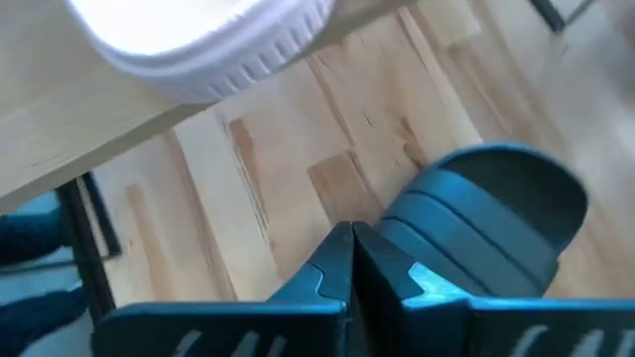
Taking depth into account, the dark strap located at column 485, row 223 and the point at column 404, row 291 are 142 mm apart.
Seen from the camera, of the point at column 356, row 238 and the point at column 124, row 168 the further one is the point at column 124, row 168.
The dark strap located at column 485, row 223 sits 181 mm from the camera.
